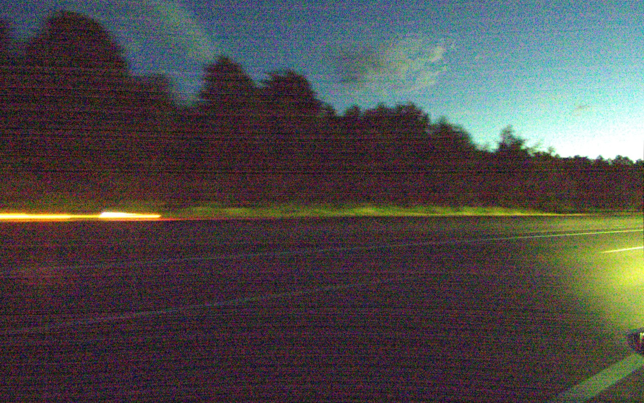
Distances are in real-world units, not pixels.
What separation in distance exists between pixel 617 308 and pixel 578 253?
6472mm

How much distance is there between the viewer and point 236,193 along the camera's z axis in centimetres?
3228

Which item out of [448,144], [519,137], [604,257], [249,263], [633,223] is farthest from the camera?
[519,137]

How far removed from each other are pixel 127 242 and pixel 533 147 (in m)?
61.4

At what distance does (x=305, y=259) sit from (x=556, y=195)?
236 feet

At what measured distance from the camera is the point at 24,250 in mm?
7303

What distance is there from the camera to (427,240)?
42.6 feet

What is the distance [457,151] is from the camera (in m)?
45.2

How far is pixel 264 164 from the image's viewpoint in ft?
110

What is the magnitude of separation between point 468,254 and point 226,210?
980 inches

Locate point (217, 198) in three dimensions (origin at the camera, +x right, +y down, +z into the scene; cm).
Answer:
(-1010, -47, 3129)

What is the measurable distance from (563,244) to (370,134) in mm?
28539

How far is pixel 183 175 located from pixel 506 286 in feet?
98.5

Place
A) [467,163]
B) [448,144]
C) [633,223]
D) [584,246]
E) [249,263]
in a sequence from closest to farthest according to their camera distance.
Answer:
[249,263] → [584,246] → [633,223] → [467,163] → [448,144]

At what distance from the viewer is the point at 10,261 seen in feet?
23.3

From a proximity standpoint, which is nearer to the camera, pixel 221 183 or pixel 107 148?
pixel 107 148

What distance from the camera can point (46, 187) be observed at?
26.1 metres

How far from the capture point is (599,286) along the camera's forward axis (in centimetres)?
624

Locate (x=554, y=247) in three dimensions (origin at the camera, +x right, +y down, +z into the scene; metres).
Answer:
(8.17, 1.49, 11.71)

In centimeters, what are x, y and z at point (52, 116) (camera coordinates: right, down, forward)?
(-2024, -622, 2458)

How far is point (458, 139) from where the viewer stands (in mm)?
45641

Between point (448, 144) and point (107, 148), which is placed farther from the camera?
point (448, 144)
